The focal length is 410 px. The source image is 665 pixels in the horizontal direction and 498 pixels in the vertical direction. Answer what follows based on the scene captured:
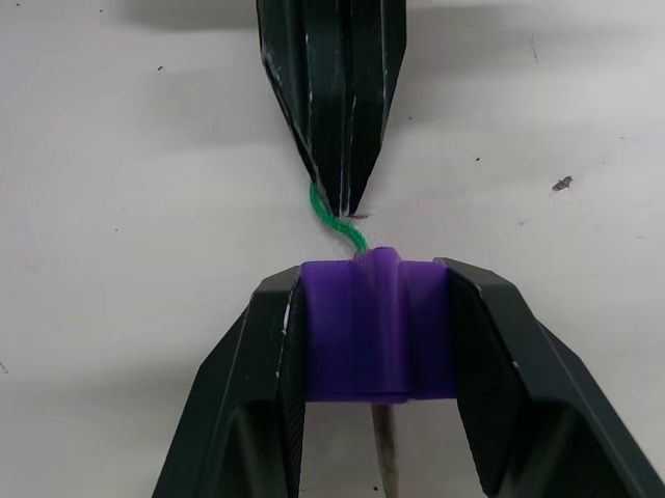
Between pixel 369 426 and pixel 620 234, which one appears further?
pixel 620 234

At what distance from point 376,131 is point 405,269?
3.5cm

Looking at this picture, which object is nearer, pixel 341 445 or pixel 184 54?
pixel 341 445

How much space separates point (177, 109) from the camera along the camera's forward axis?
0.12 metres

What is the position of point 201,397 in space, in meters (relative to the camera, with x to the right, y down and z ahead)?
(-0.020, 0.023, 0.060)

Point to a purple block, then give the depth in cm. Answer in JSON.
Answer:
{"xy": [380, 332], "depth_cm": 7.9}

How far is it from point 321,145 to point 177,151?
4.4 cm

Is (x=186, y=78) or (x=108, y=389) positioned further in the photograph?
(x=186, y=78)

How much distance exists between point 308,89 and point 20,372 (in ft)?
0.31

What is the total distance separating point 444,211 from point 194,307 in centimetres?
7.0

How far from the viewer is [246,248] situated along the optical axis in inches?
4.17

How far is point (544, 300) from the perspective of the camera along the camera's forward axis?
10.6cm

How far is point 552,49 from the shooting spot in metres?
0.13

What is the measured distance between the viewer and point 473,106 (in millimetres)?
122

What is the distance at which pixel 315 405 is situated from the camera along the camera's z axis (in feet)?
0.30

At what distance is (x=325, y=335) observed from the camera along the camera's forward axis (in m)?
0.08

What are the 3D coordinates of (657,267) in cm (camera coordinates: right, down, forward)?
(9.0, 0.6, 11.1)

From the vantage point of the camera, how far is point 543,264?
10.9cm
